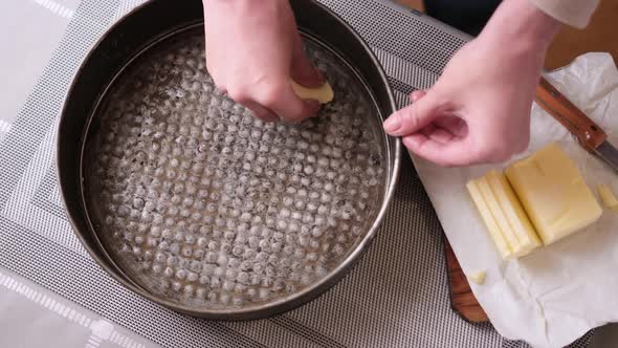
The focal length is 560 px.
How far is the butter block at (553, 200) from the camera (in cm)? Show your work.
Edges: (533, 153), (576, 231)
True size: about 8.2 cm
Size in pixels = sqrt((576 - 533)^2 + (231 - 153)^2) = 89 px
Depth = focal length * true size / size in pixels = 560 * 8.2 / 89 = 51.6 cm
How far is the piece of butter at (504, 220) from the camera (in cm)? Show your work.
Edges: (482, 175), (524, 255)
True size: about 8.3 cm
Size in pixels = sqrt((524 - 482)^2 + (255 - 175)^2) = 90 px
Depth = focal length * true size / size in pixels = 560 * 8.3 / 90 = 51.6 cm
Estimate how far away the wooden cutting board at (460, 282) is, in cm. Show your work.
Edges: (444, 239), (487, 322)
True size: about 9.0 cm
Size in pixels = sqrt((487 - 444)^2 + (322 - 239)^2) = 93 px
Depth = focal length * true size / size in pixels = 560 * 9.0 / 93 = 54.2 cm
